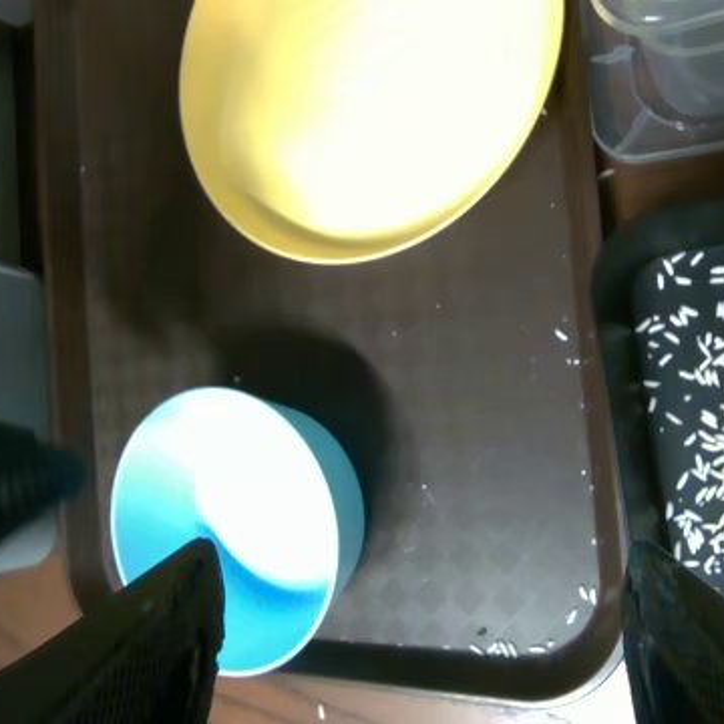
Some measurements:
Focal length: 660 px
(1) How far to go forward till I'm level with the brown tray seen at (405, 344)? [cm]
Solution: 19.3 centimetres
(2) From where the fingers are now, what move reaches the round yellow plate seen at (360, 101)? Give all three directions. [cm]
Solution: 2.6 centimetres left; 5.5 centimetres up; 24.6 centimetres forward
(3) How far apart sideways are the gripper tips and the brown tray seen at (405, 344), and in what direction? [cm]
Solution: 0.5 centimetres left
